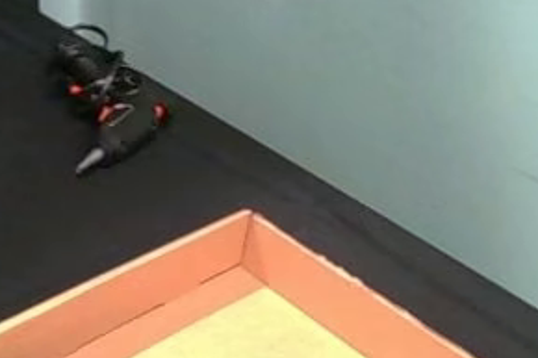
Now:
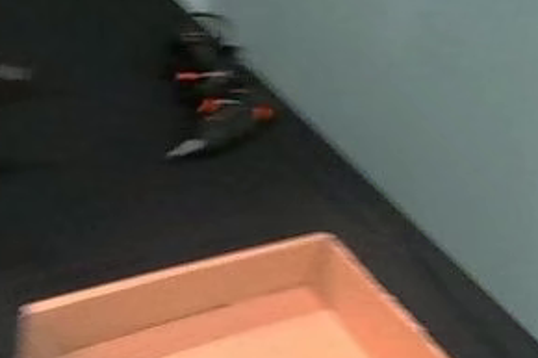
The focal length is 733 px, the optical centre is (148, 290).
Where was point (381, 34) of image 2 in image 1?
[258, 16]
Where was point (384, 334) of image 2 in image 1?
[326, 296]
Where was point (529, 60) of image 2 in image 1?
[403, 10]
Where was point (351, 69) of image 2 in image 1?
[238, 56]
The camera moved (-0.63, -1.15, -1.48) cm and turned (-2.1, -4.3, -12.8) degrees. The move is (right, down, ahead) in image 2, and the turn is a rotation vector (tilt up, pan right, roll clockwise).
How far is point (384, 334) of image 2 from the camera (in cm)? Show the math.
Match in image 1: (326, 296)
Lens distortion: small
With the camera's turn undone = (326, 296) rotated by (2.1, 4.3, 12.8) degrees = (382, 315)
Shift in y = 315 - 334 = -19 px
Pixels from centre = 315 - 290 = 25 px
Depth = (focal length * move down - pixels from centre * move ahead) / shift = (733 * (-1.15) - 25 * (-1.48)) / (-19) = (-842.95 - (-37)) / (-19) = -805.95 / (-19) = 42.4 cm
